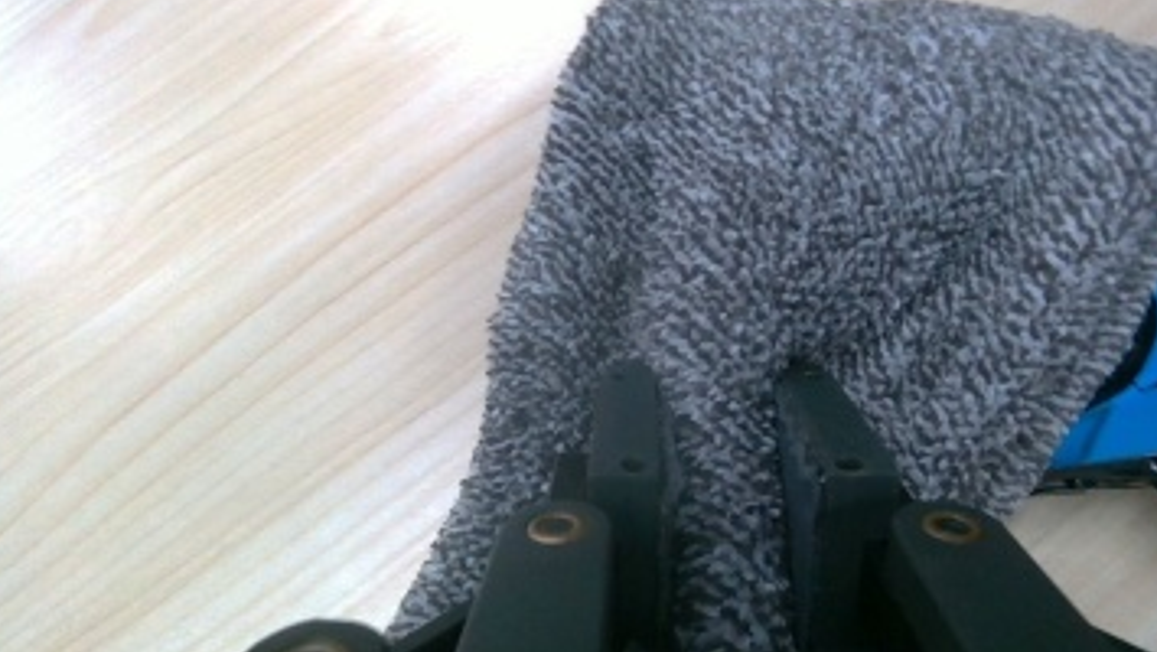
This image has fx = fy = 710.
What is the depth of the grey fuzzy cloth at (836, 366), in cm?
10.8
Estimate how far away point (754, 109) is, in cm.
10.5
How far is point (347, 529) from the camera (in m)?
0.16
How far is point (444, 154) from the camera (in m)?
0.19
